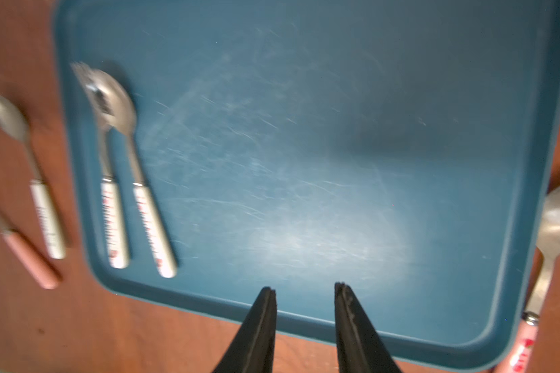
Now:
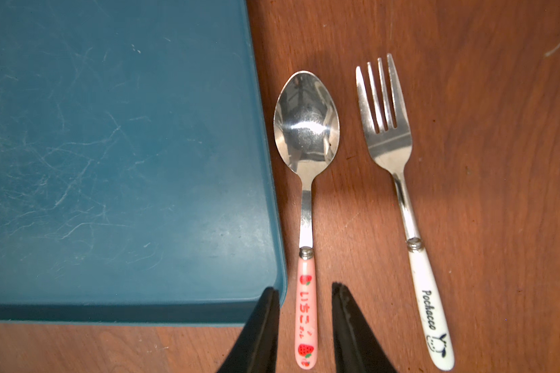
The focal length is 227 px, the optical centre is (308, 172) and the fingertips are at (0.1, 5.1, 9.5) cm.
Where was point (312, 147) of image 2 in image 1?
out of view
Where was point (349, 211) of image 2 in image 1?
out of view
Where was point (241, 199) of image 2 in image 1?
[476, 260]
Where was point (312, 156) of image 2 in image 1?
out of view
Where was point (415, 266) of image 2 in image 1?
out of view
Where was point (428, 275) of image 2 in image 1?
out of view
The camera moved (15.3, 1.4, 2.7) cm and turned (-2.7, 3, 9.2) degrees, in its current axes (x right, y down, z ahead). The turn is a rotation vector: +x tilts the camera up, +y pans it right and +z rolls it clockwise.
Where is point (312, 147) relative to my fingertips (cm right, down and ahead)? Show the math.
In image 1: out of view, so can't triangulate
Depth by eye ≈ 11.5 cm
Right of the camera = (x - centre x) · depth / focal length = (312 - 308) · 11.5 / 227 = 0.2 cm
Down from the camera = (y - centre y) · depth / focal length = (147 - 172) · 11.5 / 227 = -1.3 cm
Offset = (right, down, depth) - fingertips = (0.2, -1.3, 11.5) - (0.1, 5.1, 9.5) = (0.1, -6.4, 2.0) cm
If I closed now, would that point be between the fingertips? no
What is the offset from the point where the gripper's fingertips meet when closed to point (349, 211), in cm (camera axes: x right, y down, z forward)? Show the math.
In image 1: out of view, so can't triangulate
Depth by eye ≈ 13.3 cm
Right of the camera ≈ 2.4 cm
Down from the camera ≈ 2.1 cm
Offset = (right, down, depth) - fingertips = (2.4, 2.1, 13.3) - (0.1, 5.1, 9.5) = (2.3, -3.0, 3.8) cm
If I closed now, would that point be between the fingertips? no
